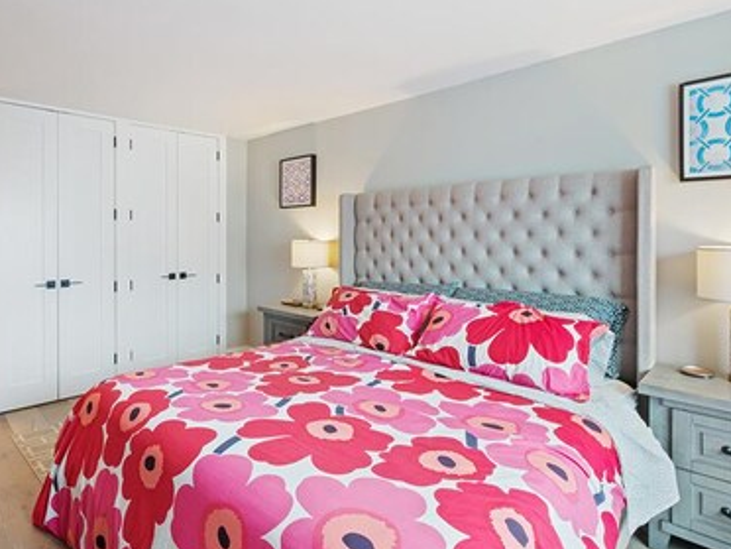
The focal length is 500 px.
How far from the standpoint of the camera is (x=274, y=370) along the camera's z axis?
2.31 meters

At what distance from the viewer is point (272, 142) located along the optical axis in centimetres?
461

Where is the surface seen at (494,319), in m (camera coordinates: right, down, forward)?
(0.60, 0.21, 2.45)

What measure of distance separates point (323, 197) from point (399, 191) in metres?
0.89

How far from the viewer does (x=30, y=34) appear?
2277 mm

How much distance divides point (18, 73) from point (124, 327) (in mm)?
2142

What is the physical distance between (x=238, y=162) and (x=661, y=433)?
4081 mm

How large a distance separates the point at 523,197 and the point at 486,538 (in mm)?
2088

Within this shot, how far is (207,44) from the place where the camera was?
249 cm

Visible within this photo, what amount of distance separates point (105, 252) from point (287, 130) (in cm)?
191

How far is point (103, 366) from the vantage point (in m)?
4.01

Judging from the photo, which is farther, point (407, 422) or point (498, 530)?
point (407, 422)

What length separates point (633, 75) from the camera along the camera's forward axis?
2.60 metres

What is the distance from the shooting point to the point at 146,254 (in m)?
4.25

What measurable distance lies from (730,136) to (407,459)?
2099 millimetres

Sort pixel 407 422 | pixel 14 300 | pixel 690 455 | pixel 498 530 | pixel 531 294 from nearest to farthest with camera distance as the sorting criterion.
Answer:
1. pixel 498 530
2. pixel 407 422
3. pixel 690 455
4. pixel 531 294
5. pixel 14 300

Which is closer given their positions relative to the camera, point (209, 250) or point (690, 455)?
point (690, 455)

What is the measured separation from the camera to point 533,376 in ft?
7.23

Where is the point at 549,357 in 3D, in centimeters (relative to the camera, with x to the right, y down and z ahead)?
(77, 35, 221)

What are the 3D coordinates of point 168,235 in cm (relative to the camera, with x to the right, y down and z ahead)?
(-183, -37, 438)

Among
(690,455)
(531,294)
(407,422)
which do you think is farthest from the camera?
(531,294)

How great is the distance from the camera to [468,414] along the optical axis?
6.12ft

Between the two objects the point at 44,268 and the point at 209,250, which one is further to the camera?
the point at 209,250
